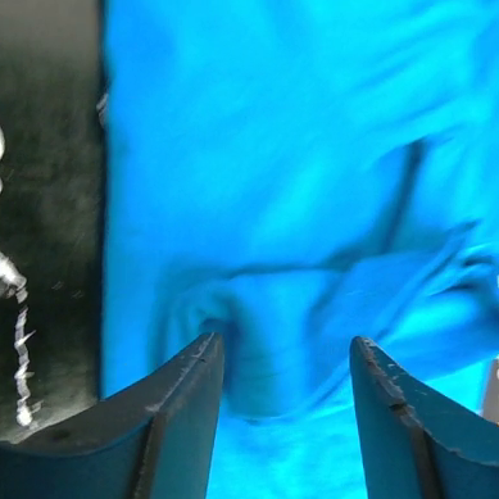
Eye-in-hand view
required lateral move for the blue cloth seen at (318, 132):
Right.
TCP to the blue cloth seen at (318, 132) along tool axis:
3.8 inches.
